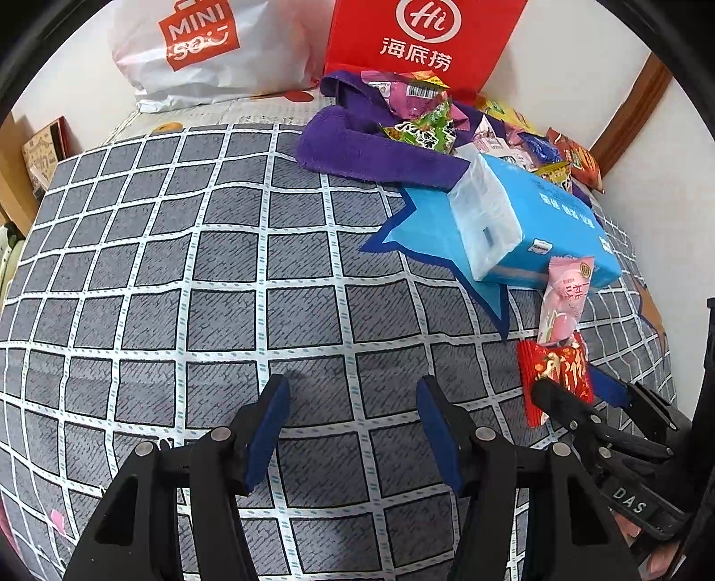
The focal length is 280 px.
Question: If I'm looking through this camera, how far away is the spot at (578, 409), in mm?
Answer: approx. 98 millimetres

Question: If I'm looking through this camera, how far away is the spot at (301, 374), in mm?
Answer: approx. 123 millimetres

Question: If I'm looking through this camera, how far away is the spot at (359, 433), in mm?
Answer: approx. 114 millimetres

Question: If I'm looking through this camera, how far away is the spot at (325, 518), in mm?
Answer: approx. 93 millimetres

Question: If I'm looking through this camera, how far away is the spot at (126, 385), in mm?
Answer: approx. 100 millimetres

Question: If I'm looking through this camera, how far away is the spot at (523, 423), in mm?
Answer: approx. 131 millimetres

